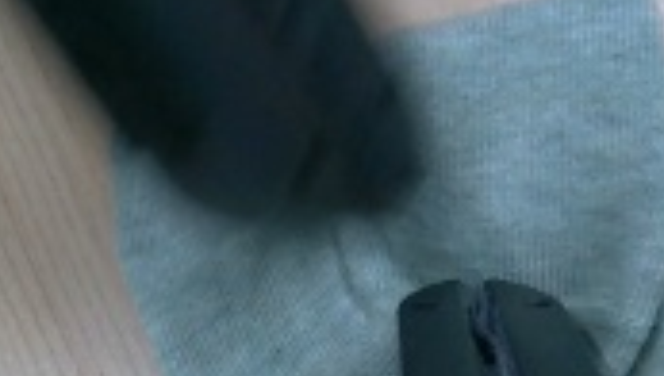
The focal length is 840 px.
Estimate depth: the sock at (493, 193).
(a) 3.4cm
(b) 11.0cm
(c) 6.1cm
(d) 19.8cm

b

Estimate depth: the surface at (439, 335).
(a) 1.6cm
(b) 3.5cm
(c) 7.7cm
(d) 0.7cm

c

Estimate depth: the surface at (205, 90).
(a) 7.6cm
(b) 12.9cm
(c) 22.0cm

a

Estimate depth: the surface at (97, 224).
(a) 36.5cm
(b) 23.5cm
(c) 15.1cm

c

